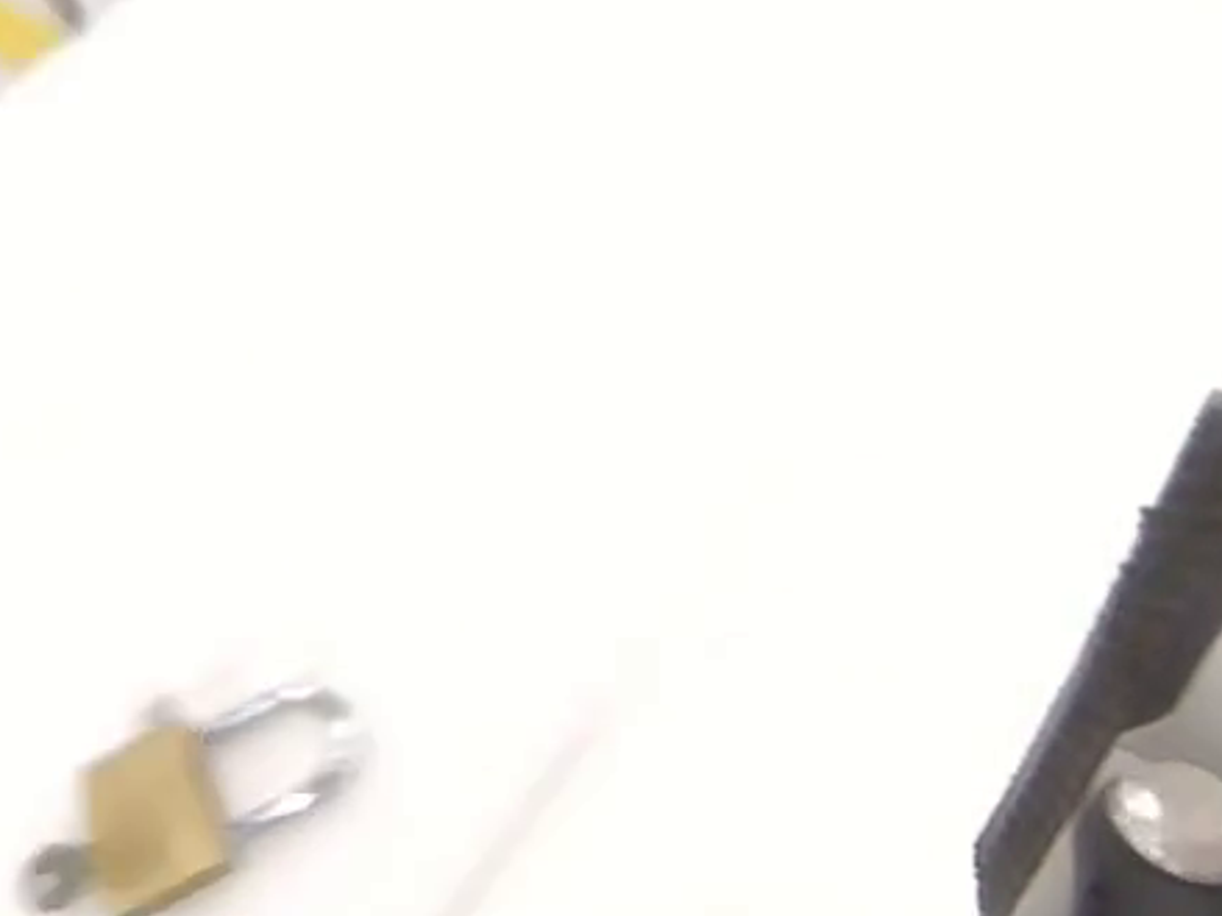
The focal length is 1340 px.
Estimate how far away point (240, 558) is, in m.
0.41
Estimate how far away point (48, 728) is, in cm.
39.2
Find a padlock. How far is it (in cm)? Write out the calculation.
Pixel: (165, 836)
Edge pixels: (32, 907), (330, 687)
Apparent span = sqrt((330 - 32)**2 + (907 - 687)**2) = 370 px
Actual span ~ 9.8 cm
Depth = focal length * actual span / apparent span = 1340 * 9.8 / 370 = 35.5 cm
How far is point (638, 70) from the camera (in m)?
0.48
